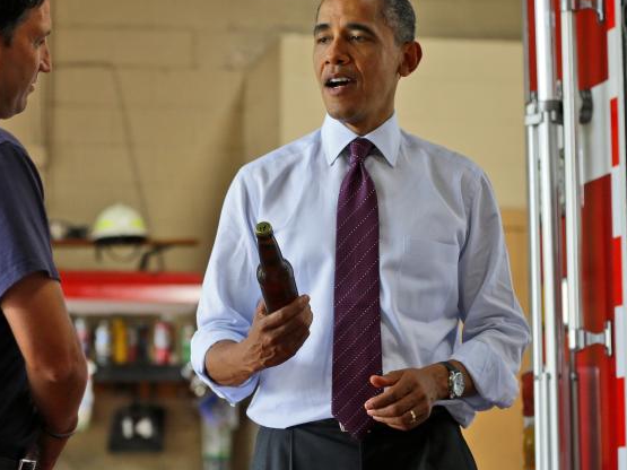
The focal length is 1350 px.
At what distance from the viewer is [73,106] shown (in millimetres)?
8424

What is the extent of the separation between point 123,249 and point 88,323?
51cm

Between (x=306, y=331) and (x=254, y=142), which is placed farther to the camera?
(x=254, y=142)

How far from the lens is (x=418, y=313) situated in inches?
92.4

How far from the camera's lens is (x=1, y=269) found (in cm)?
177

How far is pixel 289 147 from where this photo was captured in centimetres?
251

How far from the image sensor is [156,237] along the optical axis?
8424 mm

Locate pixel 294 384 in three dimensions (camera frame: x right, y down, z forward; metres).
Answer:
(-0.03, 0.25, 2.28)

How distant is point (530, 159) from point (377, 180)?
33.9 inches

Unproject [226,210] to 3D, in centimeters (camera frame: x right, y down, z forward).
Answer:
(-16, -5, 251)

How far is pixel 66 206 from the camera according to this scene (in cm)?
838

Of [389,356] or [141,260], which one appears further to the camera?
[141,260]

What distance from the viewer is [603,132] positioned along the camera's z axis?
10.1 ft

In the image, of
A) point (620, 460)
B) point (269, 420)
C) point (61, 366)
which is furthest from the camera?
point (620, 460)

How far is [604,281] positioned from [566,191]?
0.22 meters

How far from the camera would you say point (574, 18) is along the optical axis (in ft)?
10.3

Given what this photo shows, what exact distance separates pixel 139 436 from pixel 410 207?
6.01 metres

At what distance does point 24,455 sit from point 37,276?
0.27m

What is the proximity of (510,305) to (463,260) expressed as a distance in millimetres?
116

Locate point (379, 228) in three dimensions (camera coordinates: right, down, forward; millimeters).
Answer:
(114, -11, 2374)

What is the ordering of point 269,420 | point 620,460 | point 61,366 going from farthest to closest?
point 620,460, point 269,420, point 61,366

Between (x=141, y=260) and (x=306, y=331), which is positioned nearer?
(x=306, y=331)

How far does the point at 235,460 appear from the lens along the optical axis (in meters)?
8.35
